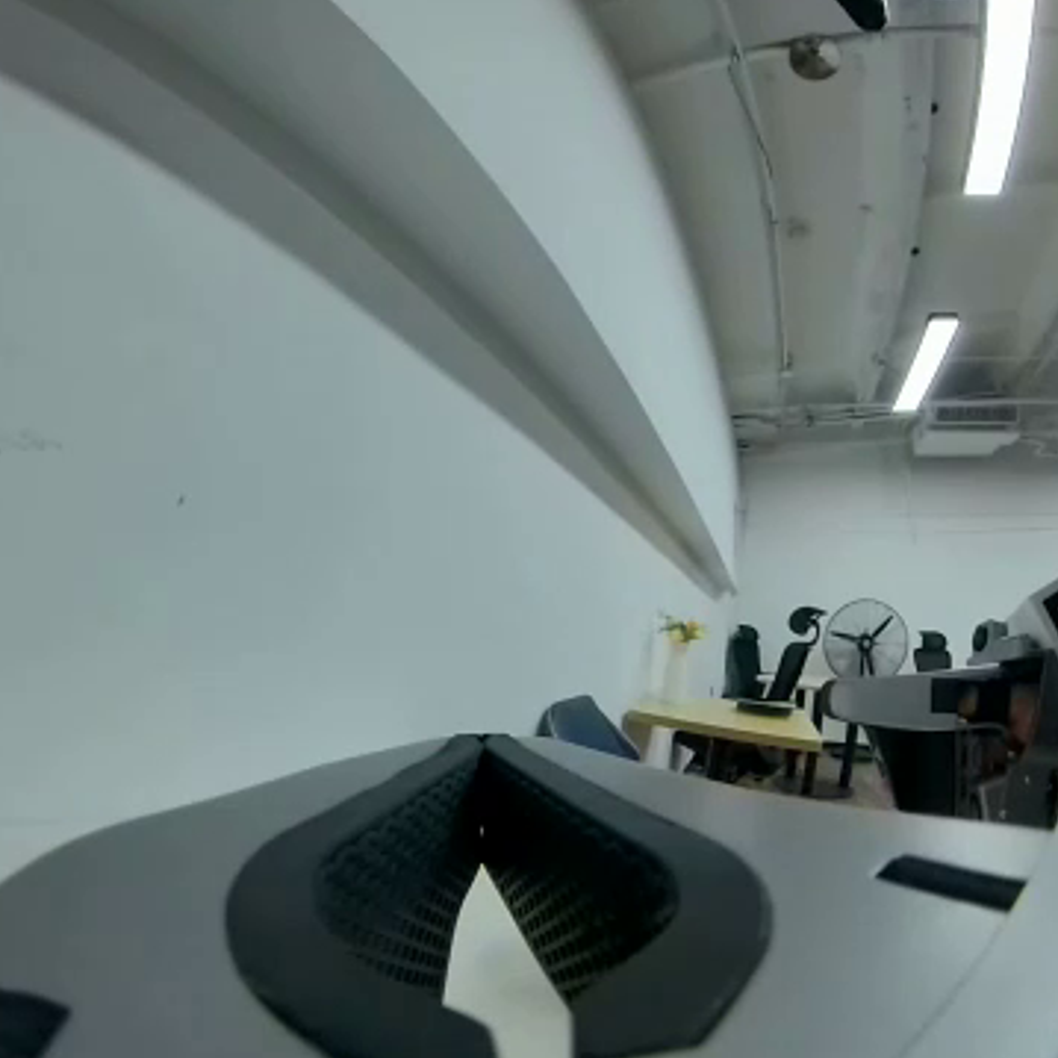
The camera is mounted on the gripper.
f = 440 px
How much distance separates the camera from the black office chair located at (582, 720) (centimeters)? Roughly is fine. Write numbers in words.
one hundred centimetres

